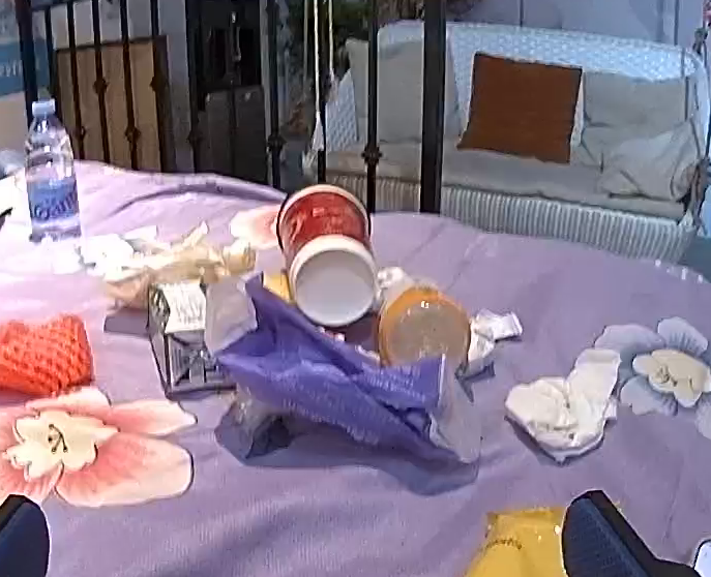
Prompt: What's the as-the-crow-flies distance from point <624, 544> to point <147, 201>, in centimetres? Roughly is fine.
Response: 82cm

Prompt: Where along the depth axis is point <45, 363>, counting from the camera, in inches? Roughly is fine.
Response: 15in

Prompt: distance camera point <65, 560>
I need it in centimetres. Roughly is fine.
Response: 25cm

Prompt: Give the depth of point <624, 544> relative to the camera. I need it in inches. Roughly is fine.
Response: 4in

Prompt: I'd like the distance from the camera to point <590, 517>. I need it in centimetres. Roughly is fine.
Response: 10cm

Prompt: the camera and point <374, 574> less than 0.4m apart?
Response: yes

